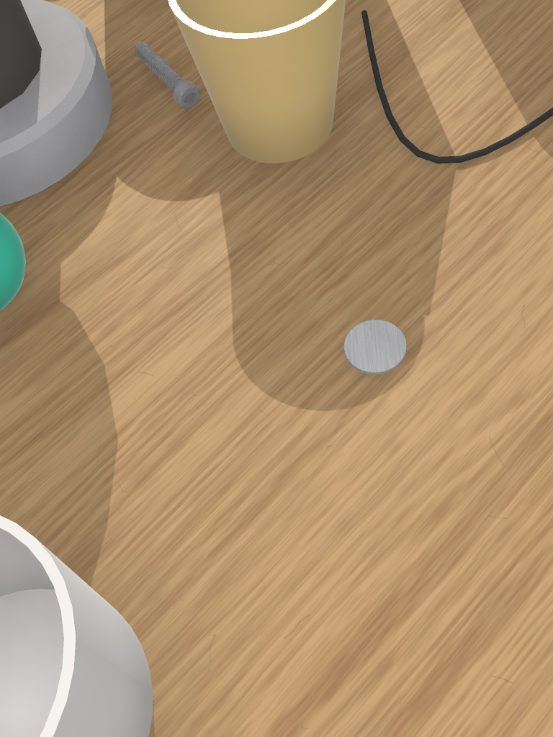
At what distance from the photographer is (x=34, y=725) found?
267 mm

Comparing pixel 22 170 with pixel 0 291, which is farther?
pixel 22 170

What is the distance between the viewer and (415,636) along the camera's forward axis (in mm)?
271

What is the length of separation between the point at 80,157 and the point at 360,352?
0.564 feet

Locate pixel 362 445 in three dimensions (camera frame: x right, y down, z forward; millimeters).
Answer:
(32, 29, 308)

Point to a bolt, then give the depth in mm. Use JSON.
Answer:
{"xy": [168, 76], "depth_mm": 412}

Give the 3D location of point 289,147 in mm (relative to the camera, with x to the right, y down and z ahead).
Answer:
(6, -101, 376)

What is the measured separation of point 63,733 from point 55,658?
8.1 centimetres

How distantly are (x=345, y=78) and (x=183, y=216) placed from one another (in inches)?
4.40

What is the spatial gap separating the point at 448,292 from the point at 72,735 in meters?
0.217

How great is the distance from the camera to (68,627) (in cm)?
20.8

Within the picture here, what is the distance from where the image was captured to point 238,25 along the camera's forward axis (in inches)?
14.94

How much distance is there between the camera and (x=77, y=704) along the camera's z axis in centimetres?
20.6

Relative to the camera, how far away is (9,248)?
1.096 feet

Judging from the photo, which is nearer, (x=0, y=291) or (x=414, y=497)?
(x=414, y=497)

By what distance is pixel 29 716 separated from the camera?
269mm

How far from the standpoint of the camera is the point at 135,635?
0.920ft
